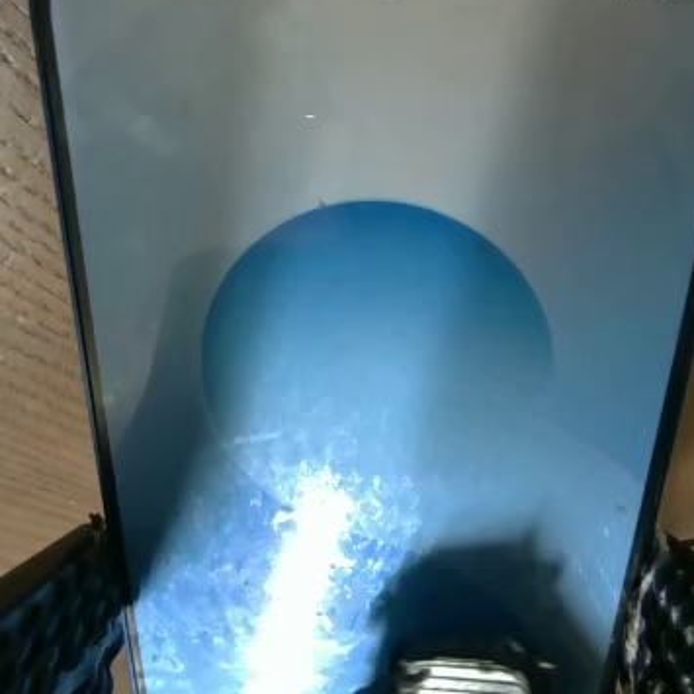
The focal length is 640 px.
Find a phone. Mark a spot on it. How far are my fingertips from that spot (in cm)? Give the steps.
Where the fingertips would meet: pixel (373, 567), depth ≈ 9.5 cm
Phone: pixel (395, 182), depth ≈ 7.1 cm
Forward = object depth - fingertip depth = 7.1 - 9.5 = -2.4 cm
Right of the fingertips ≈ 0.3 cm
Down from the fingertips ≈ -5.2 cm
Distance = √(forward² + right² + down²) = √((-2.4)² + 0.3² + (-5.2)²) = 5.7 cm
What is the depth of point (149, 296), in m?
0.077
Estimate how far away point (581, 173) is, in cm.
7.0
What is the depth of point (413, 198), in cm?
7.1
